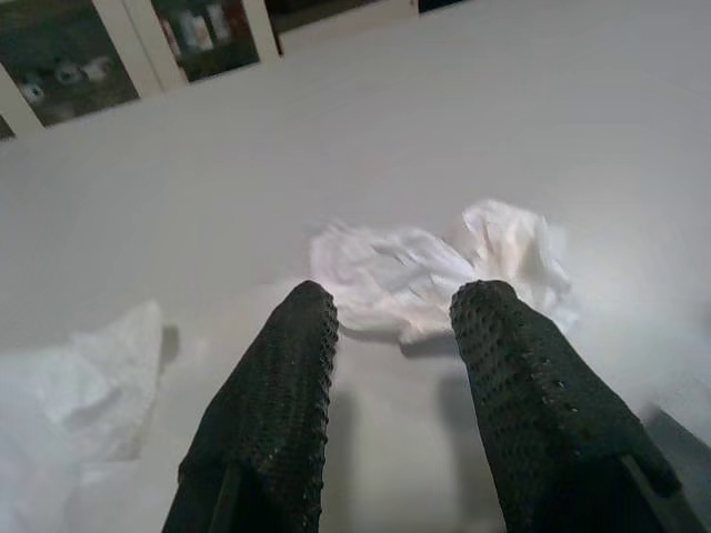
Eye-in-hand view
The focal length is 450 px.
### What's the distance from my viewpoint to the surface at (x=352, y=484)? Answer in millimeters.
130 millimeters.

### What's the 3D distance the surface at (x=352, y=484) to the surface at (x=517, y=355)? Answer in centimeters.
8.2 centimeters.

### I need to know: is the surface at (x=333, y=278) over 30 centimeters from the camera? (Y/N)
N.

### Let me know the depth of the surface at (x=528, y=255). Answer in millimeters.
169 millimeters.

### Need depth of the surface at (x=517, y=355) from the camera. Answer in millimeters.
70 millimeters.

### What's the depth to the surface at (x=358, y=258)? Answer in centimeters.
17.5 centimeters.

